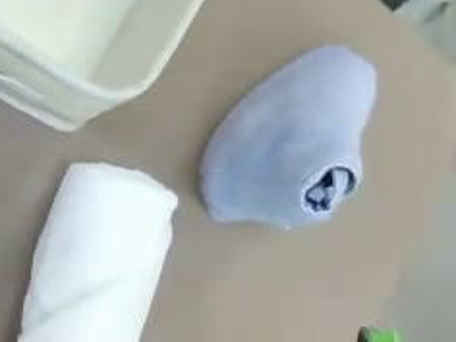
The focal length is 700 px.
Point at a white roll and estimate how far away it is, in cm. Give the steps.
Position in the image: (101, 248)
Edges: (26, 304), (137, 338)
Size in the image = sqrt((137 - 26)^2 + (338 - 304)^2) = 116 px
Actual size ≈ 7.9 cm
Distance from the camera = focal length * actual size / size in the image = 700 * 7.9 / 116 = 47.7 cm
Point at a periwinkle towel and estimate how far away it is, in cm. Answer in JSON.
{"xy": [283, 159], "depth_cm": 42.5}
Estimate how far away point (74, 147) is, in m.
0.527
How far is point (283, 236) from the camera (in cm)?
58.5
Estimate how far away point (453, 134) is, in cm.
65.6
